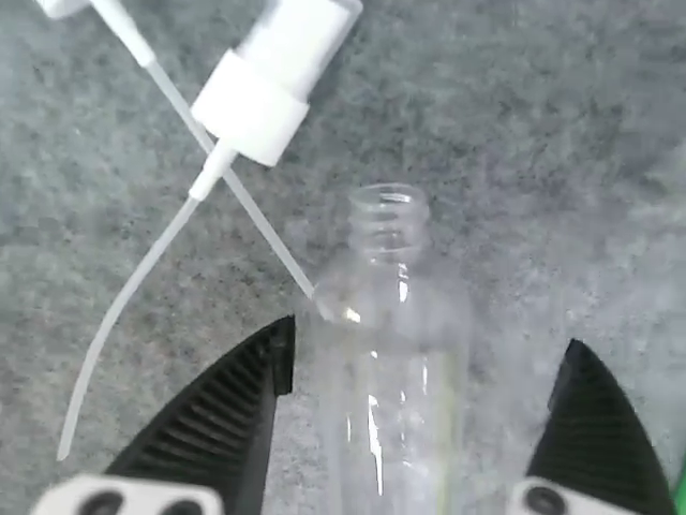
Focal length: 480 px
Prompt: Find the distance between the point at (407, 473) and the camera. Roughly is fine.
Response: 175 mm.

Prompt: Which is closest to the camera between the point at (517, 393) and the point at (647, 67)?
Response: The point at (647, 67).

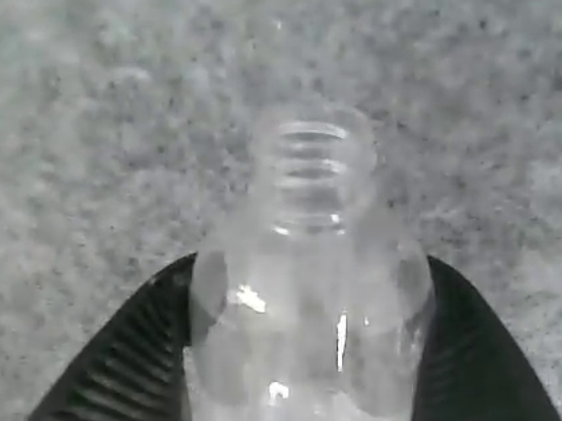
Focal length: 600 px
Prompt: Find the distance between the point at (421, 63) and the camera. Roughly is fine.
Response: 112 mm.

